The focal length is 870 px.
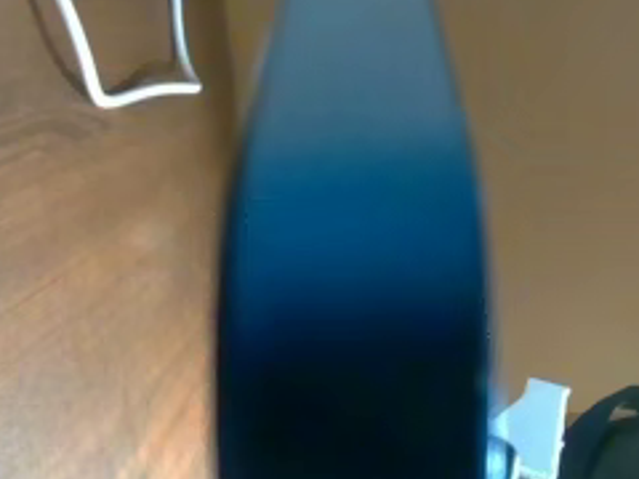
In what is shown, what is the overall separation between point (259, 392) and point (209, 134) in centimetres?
78.9

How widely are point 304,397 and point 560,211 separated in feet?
2.916

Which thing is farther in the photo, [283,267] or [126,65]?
[126,65]

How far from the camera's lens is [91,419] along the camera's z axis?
0.539 m

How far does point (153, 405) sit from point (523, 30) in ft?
1.710

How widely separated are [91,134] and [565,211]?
0.528 meters

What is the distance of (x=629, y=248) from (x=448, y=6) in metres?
0.316

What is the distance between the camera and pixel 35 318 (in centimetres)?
48.1

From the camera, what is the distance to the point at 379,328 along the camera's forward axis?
0.053 m

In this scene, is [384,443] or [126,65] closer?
[384,443]

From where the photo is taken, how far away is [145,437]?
620 millimetres

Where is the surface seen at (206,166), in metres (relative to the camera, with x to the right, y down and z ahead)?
(-0.104, -0.068, 0.811)

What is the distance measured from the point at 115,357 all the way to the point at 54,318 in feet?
0.291

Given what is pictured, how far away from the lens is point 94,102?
22.68 inches

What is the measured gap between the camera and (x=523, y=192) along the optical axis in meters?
0.906

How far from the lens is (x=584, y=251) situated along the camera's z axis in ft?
2.981

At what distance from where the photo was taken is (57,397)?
0.499 metres

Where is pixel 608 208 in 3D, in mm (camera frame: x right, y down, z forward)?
(304, -32, 894)

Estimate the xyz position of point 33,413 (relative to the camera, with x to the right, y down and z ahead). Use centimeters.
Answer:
(-15.3, 9.4, 47.0)

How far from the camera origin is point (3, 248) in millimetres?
452
